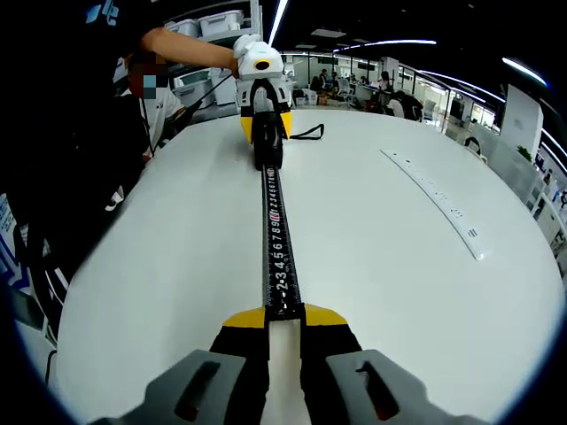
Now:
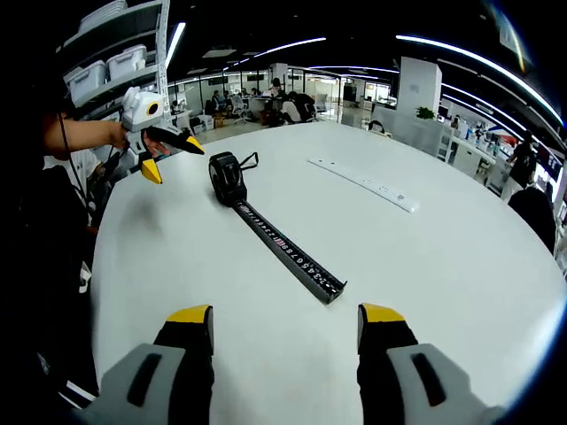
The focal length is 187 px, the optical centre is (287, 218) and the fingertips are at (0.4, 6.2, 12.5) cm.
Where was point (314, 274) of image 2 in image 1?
[278, 271]
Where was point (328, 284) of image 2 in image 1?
[284, 294]
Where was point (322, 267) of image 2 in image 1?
[294, 268]
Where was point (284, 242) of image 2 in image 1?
[280, 219]
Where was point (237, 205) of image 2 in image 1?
[265, 168]
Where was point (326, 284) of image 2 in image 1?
[282, 292]
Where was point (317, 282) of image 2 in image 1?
[274, 283]
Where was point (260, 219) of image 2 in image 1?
[276, 186]
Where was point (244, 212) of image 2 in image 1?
[267, 175]
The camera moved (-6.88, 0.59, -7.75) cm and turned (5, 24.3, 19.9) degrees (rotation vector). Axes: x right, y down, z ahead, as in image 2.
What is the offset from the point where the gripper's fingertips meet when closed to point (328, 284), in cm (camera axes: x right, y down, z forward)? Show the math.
In image 1: (284, 294)
Lens distortion: small
Without the rotation = (284, 294) rotated by (-5, -24.3, -19.9) degrees = (233, 331)
Shift in x = 233 − 328 = -95 px
Pixels from centre = 233 − 287 = -54 px
Depth = (focal length × move right − pixels from centre × move ahead) / shift = (187 × (-6.88) − (-54) × (-7.75)) / (-95) = (-1286.56 − 418.5) / (-95) = -1705.06 / (-95) = 17.9 cm
Right of the camera ≈ 4.2 cm
Down from the camera ≈ 6.8 cm
Offset = (right, down, depth) − fingertips = (4.2, 6.8, 17.9) − (0.4, 6.2, 12.5) = (3.8, 0.6, 5.4) cm
Would the fingertips close on that exact spot? no
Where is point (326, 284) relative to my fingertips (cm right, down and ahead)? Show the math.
In image 1: (282, 292)
Lens distortion: small
Without the rotation = (282, 292) rotated by (-5, -24.3, -19.9) degrees = (230, 330)
Shift in x = 230 − 326 = -96 px
Pixels from centre = 230 − 287 = -57 px
Depth = (focal length × move right − pixels from centre × move ahead) / shift = (187 × (-6.88) − (-57) × (-7.75)) / (-96) = (-1286.56 − 441.75) / (-96) = -1728.31 / (-96) = 18.0 cm
Right of the camera ≈ 4.0 cm
Down from the camera ≈ 6.8 cm
Offset = (right, down, depth) − fingertips = (4.0, 6.8, 18.0) − (0.4, 6.2, 12.5) = (3.6, 0.6, 5.5) cm
Would the fingertips close on that exact spot? no
